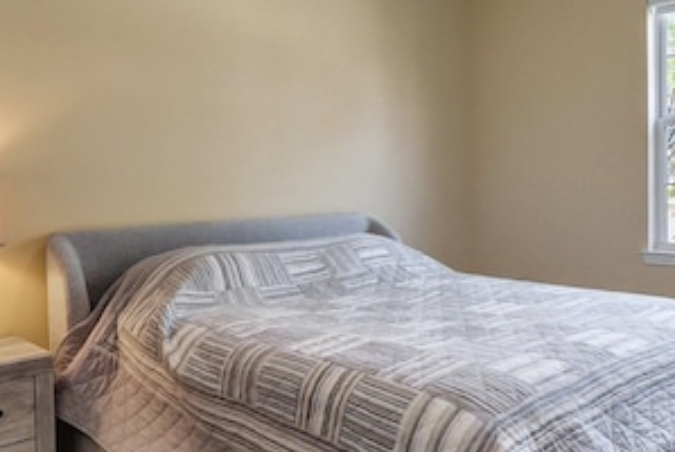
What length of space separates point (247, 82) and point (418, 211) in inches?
54.8

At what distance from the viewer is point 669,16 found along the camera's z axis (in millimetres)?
3516

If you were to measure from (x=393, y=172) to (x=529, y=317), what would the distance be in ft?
6.71

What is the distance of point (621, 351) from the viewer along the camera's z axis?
1.75 meters

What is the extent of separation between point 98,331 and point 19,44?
114 centimetres

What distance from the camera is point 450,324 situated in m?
2.12

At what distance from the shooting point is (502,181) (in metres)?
4.35

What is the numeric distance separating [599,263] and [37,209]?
2.87 m

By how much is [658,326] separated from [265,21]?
2392 millimetres

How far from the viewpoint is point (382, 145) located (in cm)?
401

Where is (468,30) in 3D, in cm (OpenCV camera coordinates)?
(89, -132, 447)

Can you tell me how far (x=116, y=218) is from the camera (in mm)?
3056

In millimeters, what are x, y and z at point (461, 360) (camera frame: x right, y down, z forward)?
(311, 328, 1670)

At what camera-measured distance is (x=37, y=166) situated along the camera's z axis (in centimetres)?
287

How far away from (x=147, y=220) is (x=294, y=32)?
1.22 metres

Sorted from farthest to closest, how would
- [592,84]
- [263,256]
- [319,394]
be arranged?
[592,84] → [263,256] → [319,394]

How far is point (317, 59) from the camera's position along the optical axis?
367cm

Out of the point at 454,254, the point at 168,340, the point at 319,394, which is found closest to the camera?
the point at 319,394

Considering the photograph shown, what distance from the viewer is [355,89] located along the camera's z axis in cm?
385

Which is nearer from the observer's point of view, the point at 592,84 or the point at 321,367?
the point at 321,367

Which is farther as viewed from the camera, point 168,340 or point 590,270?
point 590,270

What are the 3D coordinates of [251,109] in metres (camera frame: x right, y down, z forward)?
(-0.40, -0.58, 3.44)
